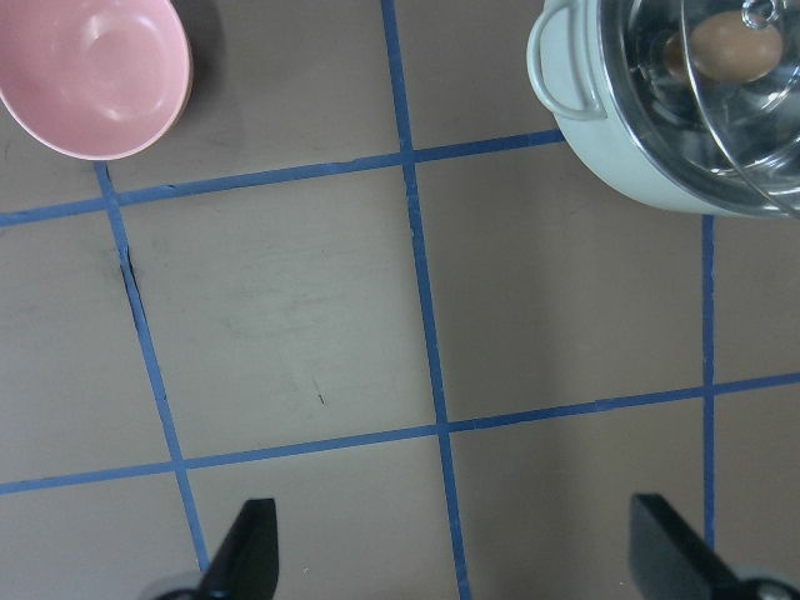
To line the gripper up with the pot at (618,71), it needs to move 0.108 metres right.
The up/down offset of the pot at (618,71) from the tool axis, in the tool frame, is 0.169 metres up.
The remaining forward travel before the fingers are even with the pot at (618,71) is 0.182 metres.
